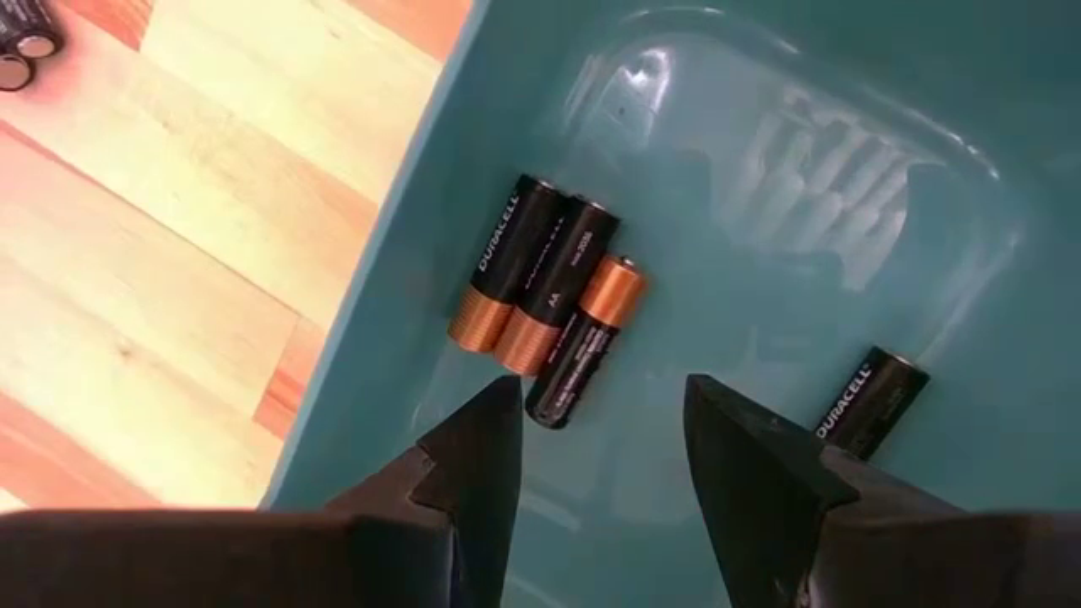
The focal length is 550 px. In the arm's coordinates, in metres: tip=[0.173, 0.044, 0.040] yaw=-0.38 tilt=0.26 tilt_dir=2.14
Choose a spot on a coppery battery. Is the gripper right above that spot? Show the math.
Coppery battery: at (571, 254)
Going straight down, the gripper lands at: (620, 342)
Offset right in the picture ~ -0.012 m
Offset up in the picture ~ 0.025 m
Picture right, in the arm's axes = (cos(yaw), sin(yaw)) = (cos(-0.38), sin(-0.38)) = (0.929, -0.371)
Picture up, in the arm's axes = (-sin(yaw), cos(yaw)) = (0.371, 0.929)
Move = offset right * picture right + offset up * picture up = -0.012 * (0.929, -0.371) + 0.025 * (0.371, 0.929) = (-0.002, 0.028) m
Target = tip + move = (0.173, 0.044) + (-0.002, 0.028) = (0.171, 0.072) m
Distance to move = sqrt((-0.002)**2 + 0.028**2) = 0.028 m
Lined up (within 0.02 m)? 0.028 >= 0.02, so no
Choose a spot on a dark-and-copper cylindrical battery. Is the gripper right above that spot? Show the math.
Dark-and-copper cylindrical battery: at (617, 286)
Going straight down, the gripper lands at: (620, 342)
Offset right in the picture ~ 0.000 m
Offset up in the picture ~ 0.017 m
Picture right, in the arm's axes = (cos(yaw), sin(yaw)) = (cos(-0.38), sin(-0.38)) = (0.929, -0.371)
Picture up, in the arm's axes = (-sin(yaw), cos(yaw)) = (0.371, 0.929)
Move = offset right * picture right + offset up * picture up = 0.000 * (0.929, -0.371) + 0.017 * (0.371, 0.929) = (0.006, 0.016) m
Target = tip + move = (0.173, 0.044) + (0.006, 0.016) = (0.179, 0.060) m
Distance to move = sqrt(0.006**2 + 0.016**2) = 0.017 m
Lined up (within 0.02 m)? 0.017 < 0.02, so yes
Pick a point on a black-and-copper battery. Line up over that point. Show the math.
Black-and-copper battery: at (887, 380)
Going straight down, the gripper lands at: (620, 342)
Offset right in the picture ~ 0.067 m
Offset up in the picture ~ -0.004 m
Picture right, in the arm's axes = (cos(yaw), sin(yaw)) = (cos(-0.38), sin(-0.38)) = (0.929, -0.371)
Picture up, in the arm's axes = (-sin(yaw), cos(yaw)) = (0.371, 0.929)
Move = offset right * picture right + offset up * picture up = 0.067 * (0.929, -0.371) + (-0.004) * (0.371, 0.929) = (0.061, -0.029) m
Target = tip + move = (0.173, 0.044) + (0.061, -0.029) = (0.234, 0.015) m
Distance to move = sqrt(0.061**2 + (-0.029)**2) = 0.068 m
Already lined up (within 0.02 m)? 0.068 >= 0.02, so no
